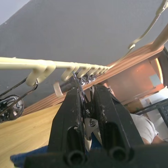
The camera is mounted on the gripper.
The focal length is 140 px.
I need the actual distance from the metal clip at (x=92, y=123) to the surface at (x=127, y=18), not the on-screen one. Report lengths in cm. around 75.1 cm
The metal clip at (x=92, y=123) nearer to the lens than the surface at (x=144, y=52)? yes
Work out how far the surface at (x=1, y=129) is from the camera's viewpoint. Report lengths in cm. around 30.2 cm
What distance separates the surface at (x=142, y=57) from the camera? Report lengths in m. around 0.463 m
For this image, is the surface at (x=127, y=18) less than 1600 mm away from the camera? yes
